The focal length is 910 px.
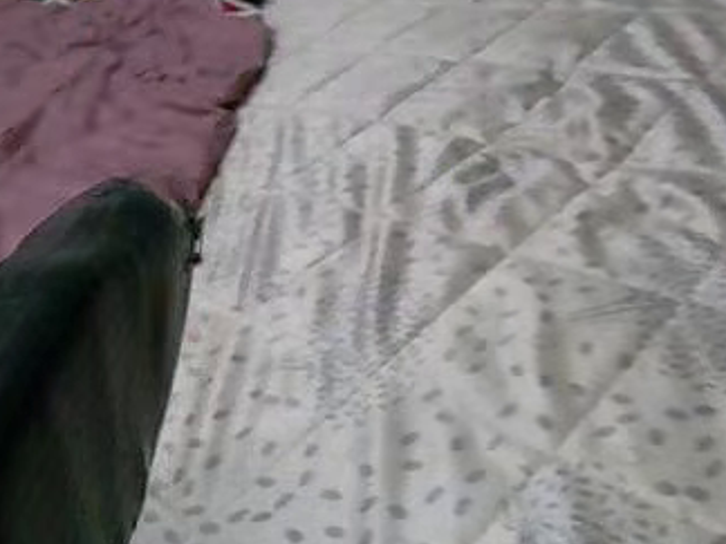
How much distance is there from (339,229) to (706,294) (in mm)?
217

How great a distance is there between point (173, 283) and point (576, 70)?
1.825 ft

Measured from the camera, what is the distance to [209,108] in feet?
2.330

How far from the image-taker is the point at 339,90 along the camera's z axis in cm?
70.0

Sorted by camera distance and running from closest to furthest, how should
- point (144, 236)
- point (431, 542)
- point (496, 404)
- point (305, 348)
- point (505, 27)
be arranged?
point (144, 236)
point (431, 542)
point (496, 404)
point (305, 348)
point (505, 27)

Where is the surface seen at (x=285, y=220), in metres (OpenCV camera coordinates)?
(-0.046, -0.032, 0.558)

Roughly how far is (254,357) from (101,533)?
0.374m

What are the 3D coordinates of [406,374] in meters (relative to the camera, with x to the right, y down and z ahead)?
(0.020, 0.045, 0.409)

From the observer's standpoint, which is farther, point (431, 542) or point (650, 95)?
point (650, 95)

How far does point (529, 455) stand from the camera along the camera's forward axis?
350mm

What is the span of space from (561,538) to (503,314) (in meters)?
0.127

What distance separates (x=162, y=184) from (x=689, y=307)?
1.154 ft

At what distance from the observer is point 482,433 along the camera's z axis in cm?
36.6

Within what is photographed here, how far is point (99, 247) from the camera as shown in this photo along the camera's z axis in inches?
3.18

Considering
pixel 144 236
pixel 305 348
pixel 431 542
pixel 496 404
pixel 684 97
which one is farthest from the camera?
pixel 684 97

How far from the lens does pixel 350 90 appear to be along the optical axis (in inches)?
27.32

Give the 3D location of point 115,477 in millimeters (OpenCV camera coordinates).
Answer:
(-21, 18, 83)

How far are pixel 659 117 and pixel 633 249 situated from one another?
0.435 ft

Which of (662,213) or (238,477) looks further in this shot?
(662,213)

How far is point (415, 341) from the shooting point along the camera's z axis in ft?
1.397

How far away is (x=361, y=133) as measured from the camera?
2.064ft

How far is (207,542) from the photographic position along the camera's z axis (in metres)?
0.365

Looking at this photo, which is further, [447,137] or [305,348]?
[447,137]
